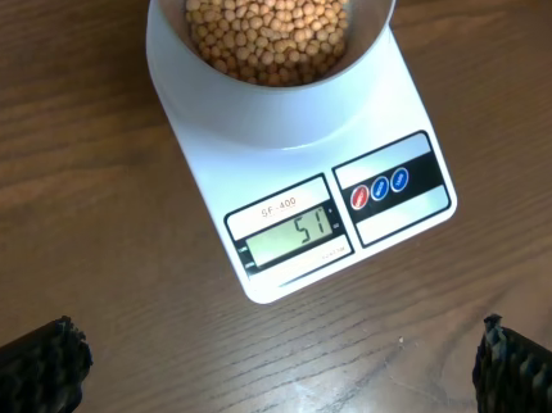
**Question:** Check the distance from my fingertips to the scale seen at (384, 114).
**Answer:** 202 millimetres

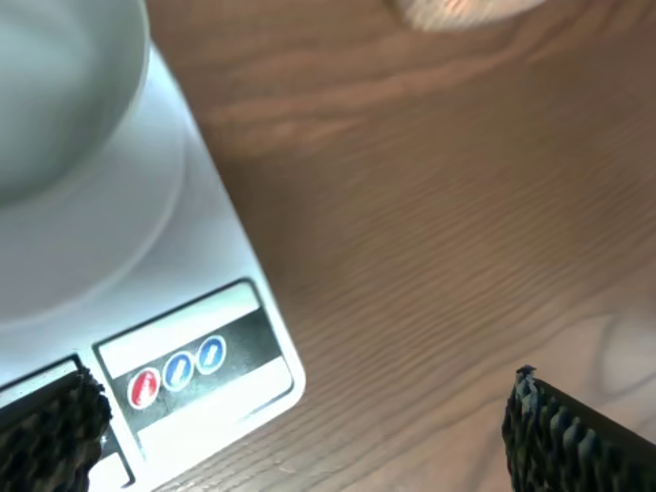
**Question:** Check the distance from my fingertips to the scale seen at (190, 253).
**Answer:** 107 millimetres

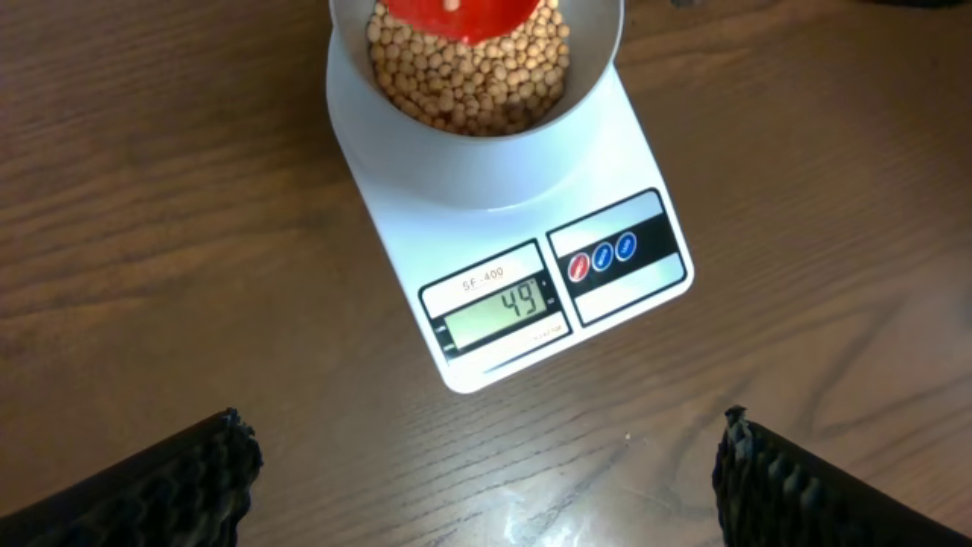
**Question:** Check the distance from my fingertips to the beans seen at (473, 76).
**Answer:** 181 millimetres

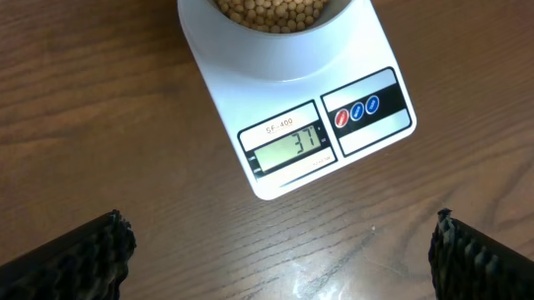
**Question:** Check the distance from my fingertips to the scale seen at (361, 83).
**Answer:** 193 millimetres

